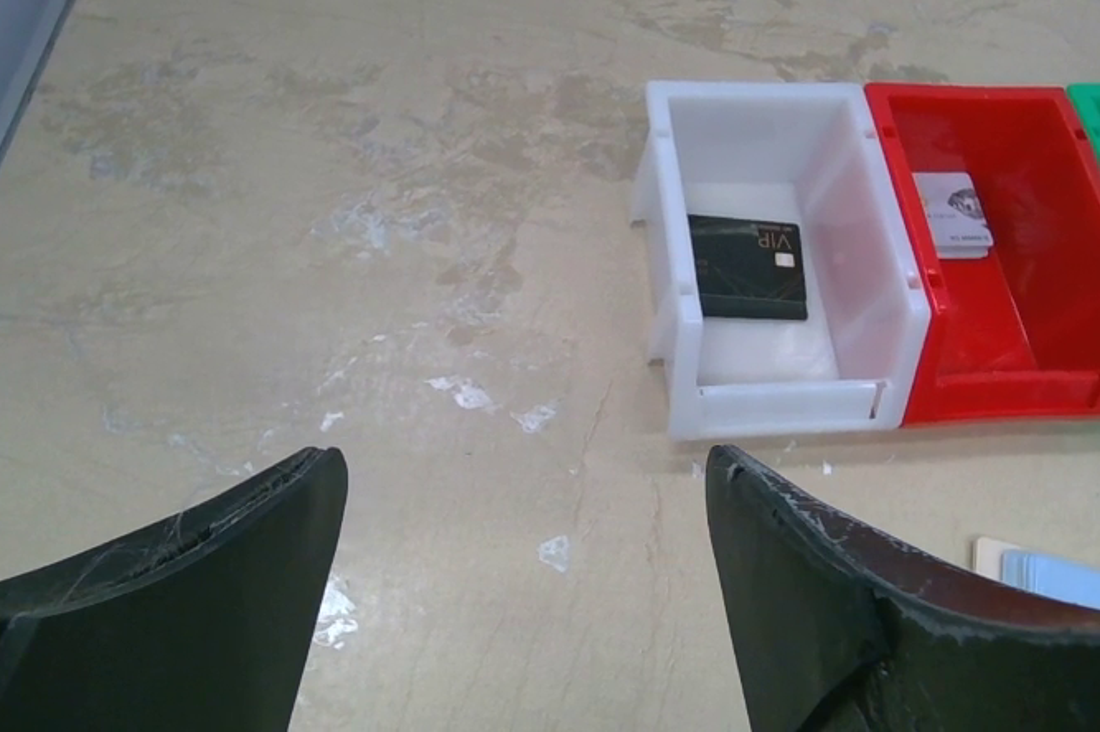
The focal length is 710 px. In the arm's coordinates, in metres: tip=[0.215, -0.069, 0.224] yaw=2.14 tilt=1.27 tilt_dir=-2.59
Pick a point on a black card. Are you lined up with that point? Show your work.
Black card: at (746, 266)
Going straight down, the gripper lands at: (511, 585)
Gap right in the picture ≈ 0.132 m
Gap up in the picture ≈ 0.178 m
Picture right, in the arm's axes = (cos(yaw), sin(yaw)) = (cos(2.14), sin(2.14)) = (-0.539, 0.842)
Picture up, in the arm's axes = (-sin(yaw), cos(yaw)) = (-0.842, -0.539)
Move = gap right × picture right + gap up × picture up = 0.132 × (-0.539, 0.842) + 0.178 × (-0.842, -0.539) = (-0.221, 0.015) m
Goal = tip + move = (0.215, -0.069) + (-0.221, 0.015) = (-0.006, -0.054) m
Length of the move = √((-0.221)² + 0.015²) = 0.222 m
Lined up (within 0.02 m)? 0.222 ≥ 0.02, so no
